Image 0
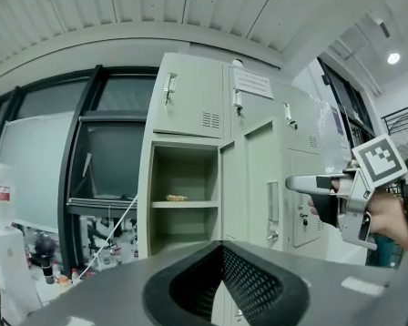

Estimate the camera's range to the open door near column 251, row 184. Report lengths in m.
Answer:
0.33 meters
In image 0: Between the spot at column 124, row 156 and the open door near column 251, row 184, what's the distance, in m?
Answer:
1.27 meters
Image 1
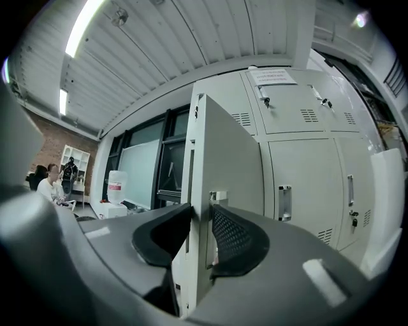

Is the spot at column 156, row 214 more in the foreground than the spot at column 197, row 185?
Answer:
yep
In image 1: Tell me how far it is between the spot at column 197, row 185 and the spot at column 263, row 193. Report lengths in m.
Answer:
0.25 meters
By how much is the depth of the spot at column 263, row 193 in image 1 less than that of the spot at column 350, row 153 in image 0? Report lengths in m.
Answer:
1.10 meters
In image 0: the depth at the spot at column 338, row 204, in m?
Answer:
0.15 meters
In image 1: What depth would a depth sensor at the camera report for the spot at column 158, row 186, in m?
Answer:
1.28 meters
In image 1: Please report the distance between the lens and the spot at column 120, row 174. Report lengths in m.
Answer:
1.05 meters
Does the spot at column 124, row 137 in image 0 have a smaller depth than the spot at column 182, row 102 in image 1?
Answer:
yep
